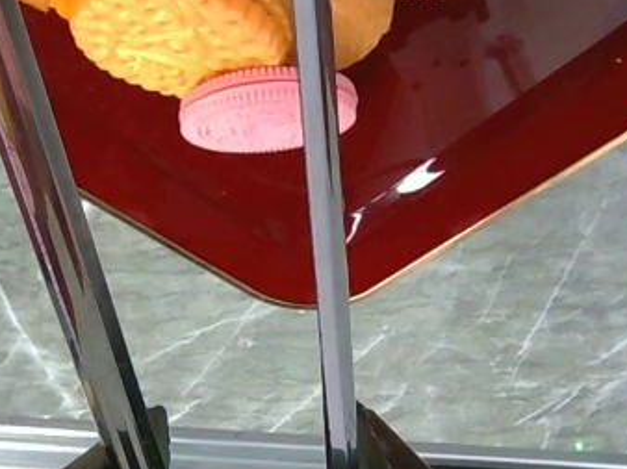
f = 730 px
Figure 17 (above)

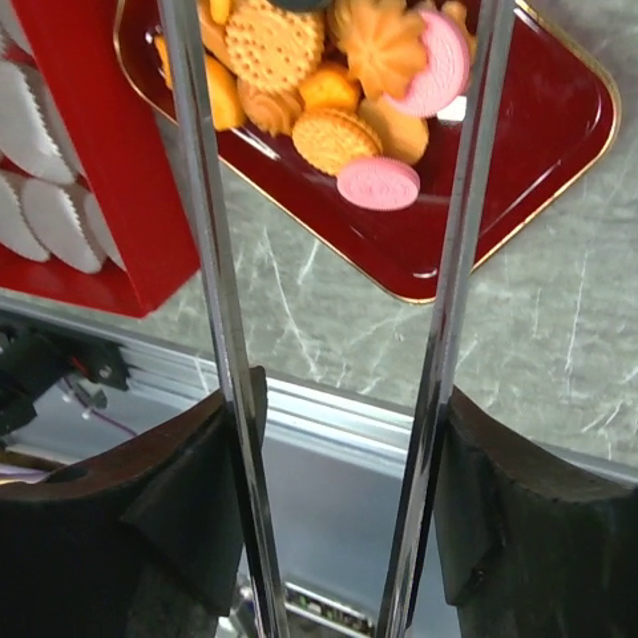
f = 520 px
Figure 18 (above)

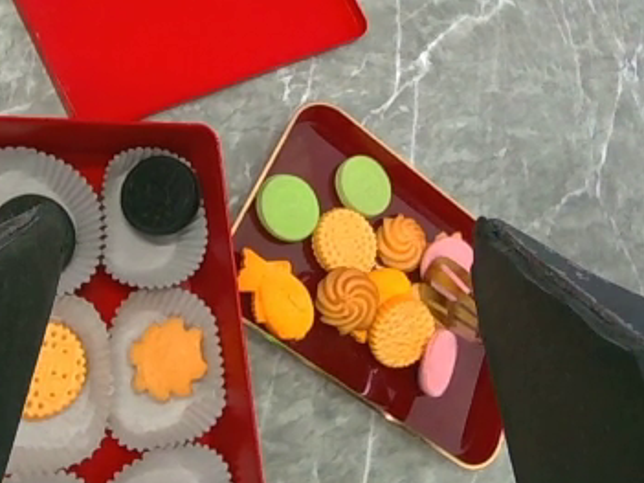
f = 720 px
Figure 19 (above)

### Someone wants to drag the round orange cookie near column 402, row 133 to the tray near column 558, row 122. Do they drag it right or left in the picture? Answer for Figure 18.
right

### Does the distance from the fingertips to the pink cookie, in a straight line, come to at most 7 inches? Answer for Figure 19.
nope

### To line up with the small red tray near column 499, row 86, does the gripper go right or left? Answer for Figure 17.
right

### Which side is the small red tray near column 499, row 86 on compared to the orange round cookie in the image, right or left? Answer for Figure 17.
right

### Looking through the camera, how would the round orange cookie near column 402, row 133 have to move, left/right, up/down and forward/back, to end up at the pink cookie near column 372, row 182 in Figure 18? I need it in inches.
left by 0.6 inches, down by 0.8 inches, forward by 0.7 inches

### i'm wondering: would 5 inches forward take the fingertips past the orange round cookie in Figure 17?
yep

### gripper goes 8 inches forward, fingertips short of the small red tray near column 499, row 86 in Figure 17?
nope

